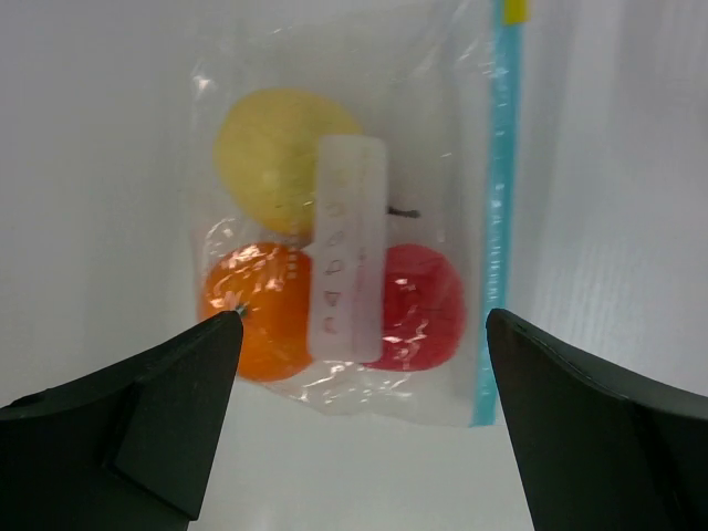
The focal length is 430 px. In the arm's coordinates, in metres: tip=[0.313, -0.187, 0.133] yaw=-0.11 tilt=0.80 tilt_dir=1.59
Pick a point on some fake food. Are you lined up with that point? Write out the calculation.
Fake food: pixel (420, 305)
Spot straight below the gripper: (380, 298)
Error right in the image ≈ 0.019 m
Error up in the image ≈ -0.004 m
Image right, in the arm's axes = (cos(yaw), sin(yaw)) = (cos(-0.11), sin(-0.11)) = (0.994, -0.110)
Image up, in the arm's axes = (-sin(yaw), cos(yaw)) = (0.110, 0.994)
Move = error right × image right + error up × image up = 0.019 × (0.994, -0.110) + (-0.004) × (0.110, 0.994) = (0.018, -0.006) m
Goal = tip + move = (0.313, -0.187) + (0.018, -0.006) = (0.331, -0.193) m
Distance to move = √(0.018² + (-0.006)²) = 0.019 m
Lined up (within 0.02 m)? 0.019 < 0.02, so yes
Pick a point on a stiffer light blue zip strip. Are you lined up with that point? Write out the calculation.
Stiffer light blue zip strip: pixel (500, 220)
Spot straight below the gripper: (380, 298)
Error right in the image ≈ 0.056 m
Error up in the image ≈ 0.036 m
Image right, in the arm's axes = (cos(yaw), sin(yaw)) = (cos(-0.11), sin(-0.11)) = (0.994, -0.110)
Image up, in the arm's axes = (-sin(yaw), cos(yaw)) = (0.110, 0.994)
Move = error right × image right + error up × image up = 0.056 × (0.994, -0.110) + 0.036 × (0.110, 0.994) = (0.060, 0.030) m
Goal = tip + move = (0.313, -0.187) + (0.060, 0.030) = (0.373, -0.157) m
Distance to move = √(0.060² + 0.030²) = 0.067 m
Lined up (within 0.02 m)? 0.067 ≥ 0.02, so no
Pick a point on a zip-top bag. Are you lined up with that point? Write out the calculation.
Zip-top bag: pixel (354, 210)
Spot straight below the gripper: (380, 298)
Error right in the image ≈ -0.012 m
Error up in the image ≈ 0.041 m
Image right, in the arm's axes = (cos(yaw), sin(yaw)) = (cos(-0.11), sin(-0.11)) = (0.994, -0.110)
Image up, in the arm's axes = (-sin(yaw), cos(yaw)) = (0.110, 0.994)
Move = error right × image right + error up × image up = -0.012 × (0.994, -0.110) + 0.041 × (0.110, 0.994) = (-0.007, 0.042) m
Goal = tip + move = (0.313, -0.187) + (-0.007, 0.042) = (0.306, -0.145) m
Distance to move = √((-0.007)² + 0.042²) = 0.043 m
Lined up (within 0.02 m)? 0.043 ≥ 0.02, so no
